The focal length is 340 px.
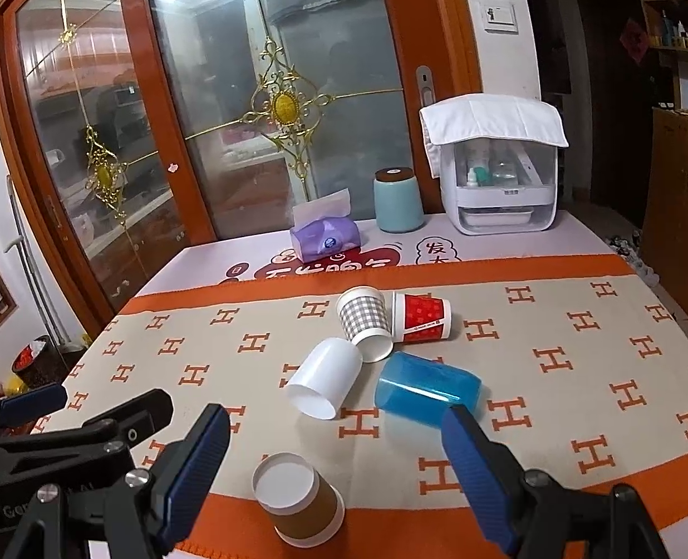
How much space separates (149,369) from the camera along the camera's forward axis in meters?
0.50

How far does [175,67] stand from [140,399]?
95.9cm

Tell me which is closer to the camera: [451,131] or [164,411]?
[164,411]

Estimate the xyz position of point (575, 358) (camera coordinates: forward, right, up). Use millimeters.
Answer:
(370, 311, -96)

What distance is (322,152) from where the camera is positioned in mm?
852

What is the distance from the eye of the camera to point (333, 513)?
24.7cm

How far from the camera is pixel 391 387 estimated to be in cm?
33.7

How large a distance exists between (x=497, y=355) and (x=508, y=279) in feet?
0.63

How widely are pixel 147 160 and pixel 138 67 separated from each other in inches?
13.01

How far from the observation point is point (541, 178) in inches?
24.41

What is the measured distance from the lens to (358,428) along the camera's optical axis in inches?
13.97

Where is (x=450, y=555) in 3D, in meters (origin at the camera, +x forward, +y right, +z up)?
(0.212, 0.096, -0.235)

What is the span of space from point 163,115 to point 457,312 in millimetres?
887

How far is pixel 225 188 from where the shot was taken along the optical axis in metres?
0.92

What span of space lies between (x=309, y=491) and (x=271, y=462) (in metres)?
0.04

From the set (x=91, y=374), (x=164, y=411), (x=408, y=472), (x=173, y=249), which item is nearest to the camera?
(x=164, y=411)

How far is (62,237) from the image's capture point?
1.04 meters

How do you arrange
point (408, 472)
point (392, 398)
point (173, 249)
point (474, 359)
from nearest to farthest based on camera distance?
point (408, 472) → point (392, 398) → point (474, 359) → point (173, 249)

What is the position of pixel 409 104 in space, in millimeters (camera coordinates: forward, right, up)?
(747, 161, 432)

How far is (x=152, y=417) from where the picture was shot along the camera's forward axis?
0.409 feet

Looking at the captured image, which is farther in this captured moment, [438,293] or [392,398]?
[438,293]

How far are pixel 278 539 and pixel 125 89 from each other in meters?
1.36

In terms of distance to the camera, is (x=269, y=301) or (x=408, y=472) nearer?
(x=408, y=472)
